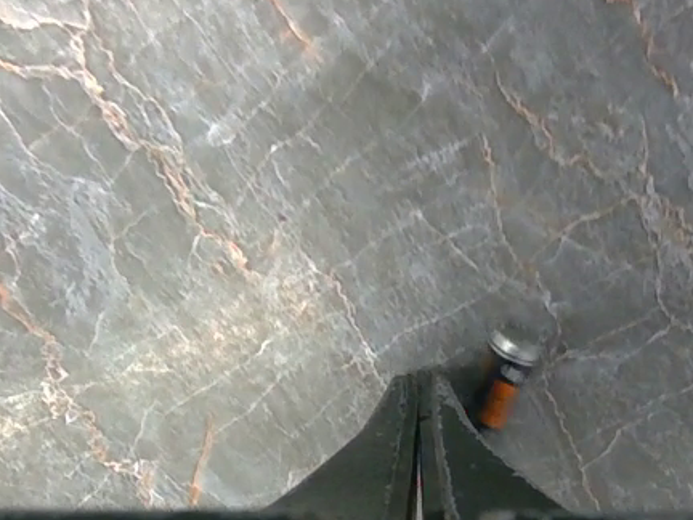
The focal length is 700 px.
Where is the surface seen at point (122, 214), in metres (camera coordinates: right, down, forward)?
(-0.045, -0.009, 0.149)

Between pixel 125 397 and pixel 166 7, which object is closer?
pixel 166 7

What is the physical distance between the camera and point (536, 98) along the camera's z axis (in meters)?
0.134

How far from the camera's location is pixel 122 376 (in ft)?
0.518

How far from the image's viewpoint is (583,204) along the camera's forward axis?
137 mm

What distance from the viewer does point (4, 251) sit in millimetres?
154

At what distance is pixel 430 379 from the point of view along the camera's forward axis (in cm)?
13.9

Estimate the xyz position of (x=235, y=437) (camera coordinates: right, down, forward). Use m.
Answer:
(-0.025, 0.040, 0.159)

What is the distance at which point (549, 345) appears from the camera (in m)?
0.145

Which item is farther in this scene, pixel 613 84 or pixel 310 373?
pixel 310 373

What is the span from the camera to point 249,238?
14.7cm

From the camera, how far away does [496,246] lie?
0.141 metres

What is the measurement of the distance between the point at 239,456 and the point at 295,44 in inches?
3.55

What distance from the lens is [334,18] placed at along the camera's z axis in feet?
0.443

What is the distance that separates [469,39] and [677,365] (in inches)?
3.20

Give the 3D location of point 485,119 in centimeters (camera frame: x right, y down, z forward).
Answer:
(2.8, -2.7, 13.6)

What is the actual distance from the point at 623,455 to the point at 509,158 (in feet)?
0.237

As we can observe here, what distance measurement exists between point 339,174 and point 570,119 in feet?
0.154

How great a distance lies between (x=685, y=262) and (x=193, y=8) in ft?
0.360
